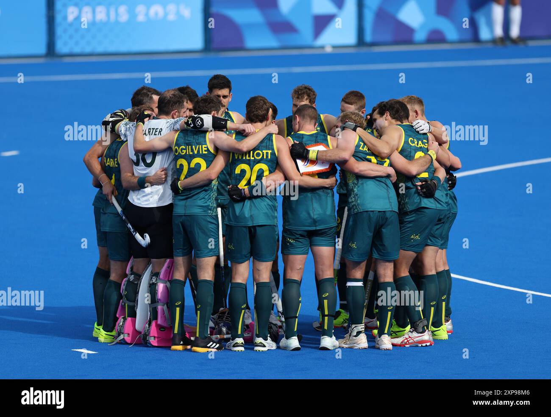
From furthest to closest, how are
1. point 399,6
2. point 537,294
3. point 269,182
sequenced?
point 399,6, point 537,294, point 269,182

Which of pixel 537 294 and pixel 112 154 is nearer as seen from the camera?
pixel 112 154

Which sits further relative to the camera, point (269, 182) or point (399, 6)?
point (399, 6)

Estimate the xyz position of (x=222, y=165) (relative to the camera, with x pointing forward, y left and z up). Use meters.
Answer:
(9.49, 0.53, 0.43)

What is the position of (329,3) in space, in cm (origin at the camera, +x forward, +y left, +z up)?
(2528, -144, 545)

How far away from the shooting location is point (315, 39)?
1027 inches

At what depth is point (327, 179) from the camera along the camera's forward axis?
9.66 metres

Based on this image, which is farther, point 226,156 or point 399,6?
point 399,6

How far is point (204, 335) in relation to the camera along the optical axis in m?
9.64

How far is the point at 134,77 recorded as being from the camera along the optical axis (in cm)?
2442

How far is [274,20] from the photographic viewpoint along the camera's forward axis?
2572cm

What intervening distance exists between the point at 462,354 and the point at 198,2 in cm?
1773

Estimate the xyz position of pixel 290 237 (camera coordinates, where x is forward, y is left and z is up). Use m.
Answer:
(9.66, -0.15, -0.30)

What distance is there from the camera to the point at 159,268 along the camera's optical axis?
992cm

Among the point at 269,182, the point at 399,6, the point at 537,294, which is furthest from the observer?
the point at 399,6

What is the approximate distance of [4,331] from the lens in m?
10.6

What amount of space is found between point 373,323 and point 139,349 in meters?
2.73

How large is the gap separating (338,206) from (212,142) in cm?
207

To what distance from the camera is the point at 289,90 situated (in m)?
23.0

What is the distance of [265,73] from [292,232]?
15.3 m

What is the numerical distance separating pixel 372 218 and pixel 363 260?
1.45 feet

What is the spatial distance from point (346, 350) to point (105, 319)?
2.56 m

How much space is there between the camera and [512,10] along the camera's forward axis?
24750 mm
